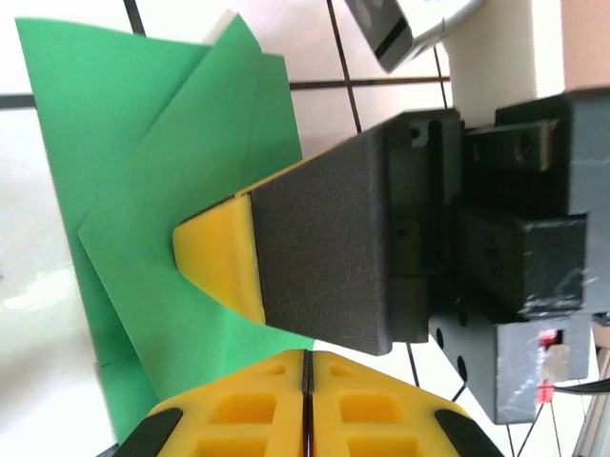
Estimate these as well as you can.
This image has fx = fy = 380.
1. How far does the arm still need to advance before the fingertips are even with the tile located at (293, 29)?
approx. 118 millimeters
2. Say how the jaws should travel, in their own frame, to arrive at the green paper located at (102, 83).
62 millimeters to the left, 62 millimeters up, 50 millimeters forward
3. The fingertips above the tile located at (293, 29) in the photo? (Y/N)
N
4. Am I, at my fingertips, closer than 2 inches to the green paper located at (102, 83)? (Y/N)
N
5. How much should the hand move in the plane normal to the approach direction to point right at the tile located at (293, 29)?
7 millimeters to the left, 79 millimeters up
